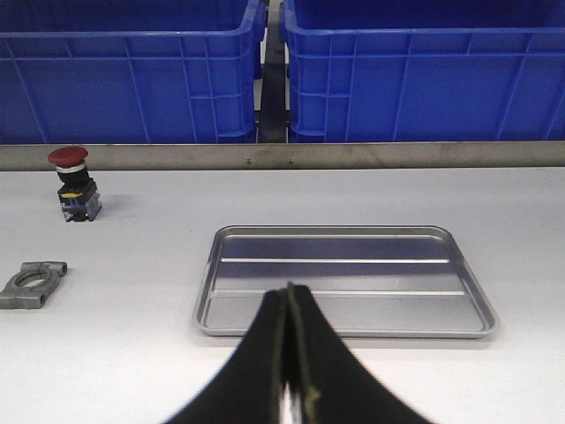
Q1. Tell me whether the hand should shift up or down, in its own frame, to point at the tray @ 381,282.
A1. down

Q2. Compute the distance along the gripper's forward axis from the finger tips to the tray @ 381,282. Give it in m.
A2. 0.241

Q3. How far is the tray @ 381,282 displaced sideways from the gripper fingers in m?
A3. 0.086 to the right

